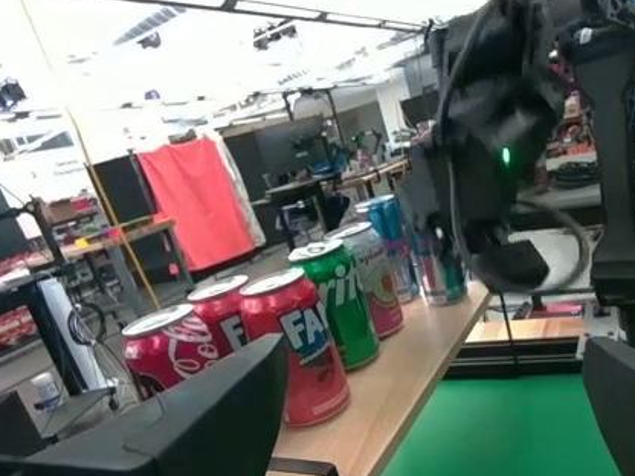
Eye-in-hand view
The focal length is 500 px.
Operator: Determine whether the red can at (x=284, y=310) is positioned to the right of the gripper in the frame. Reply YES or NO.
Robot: NO.
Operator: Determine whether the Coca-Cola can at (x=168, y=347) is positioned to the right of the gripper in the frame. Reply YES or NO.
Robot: NO.
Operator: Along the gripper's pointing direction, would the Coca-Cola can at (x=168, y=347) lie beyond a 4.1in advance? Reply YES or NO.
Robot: YES.
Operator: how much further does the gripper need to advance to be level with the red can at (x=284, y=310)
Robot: About 250mm.
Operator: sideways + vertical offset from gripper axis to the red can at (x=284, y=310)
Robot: Left: 94mm, down: 104mm.
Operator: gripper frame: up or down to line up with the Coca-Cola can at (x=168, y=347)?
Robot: Down.
